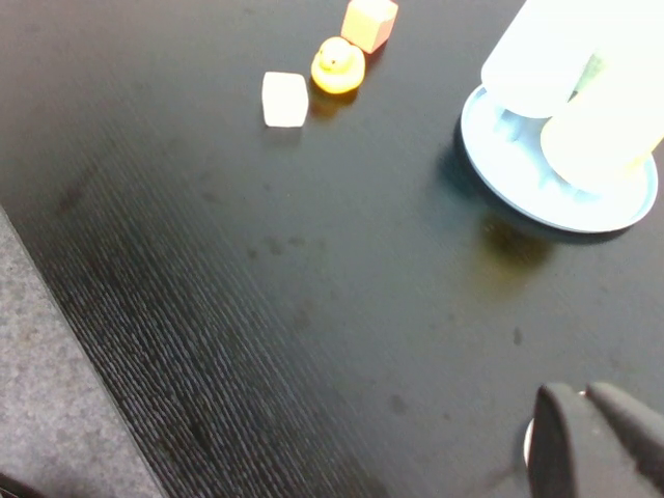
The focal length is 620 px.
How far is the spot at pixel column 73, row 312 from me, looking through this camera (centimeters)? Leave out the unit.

43.5

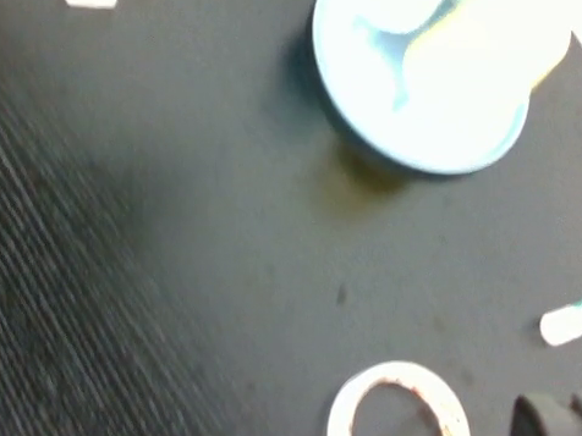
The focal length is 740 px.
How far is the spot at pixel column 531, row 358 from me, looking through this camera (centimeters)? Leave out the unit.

55.6

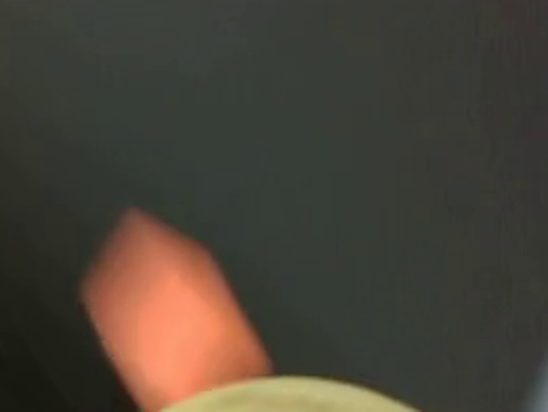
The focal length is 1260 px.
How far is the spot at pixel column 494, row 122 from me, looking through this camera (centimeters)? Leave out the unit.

55.3

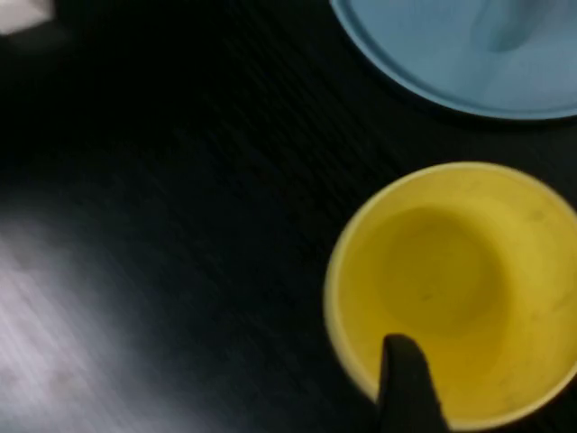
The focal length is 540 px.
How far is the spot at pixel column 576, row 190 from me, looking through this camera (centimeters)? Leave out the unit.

26.0

